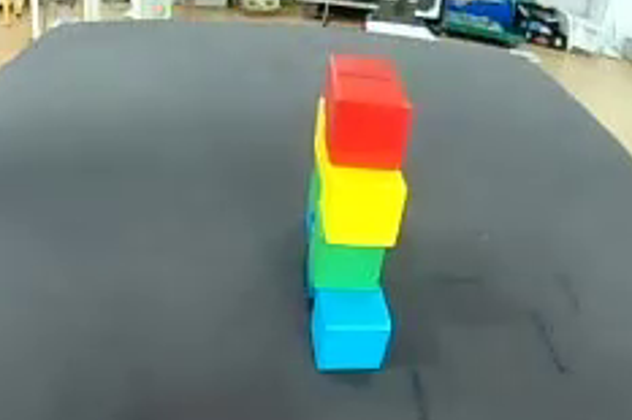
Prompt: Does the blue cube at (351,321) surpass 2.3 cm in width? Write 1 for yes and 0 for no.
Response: 1

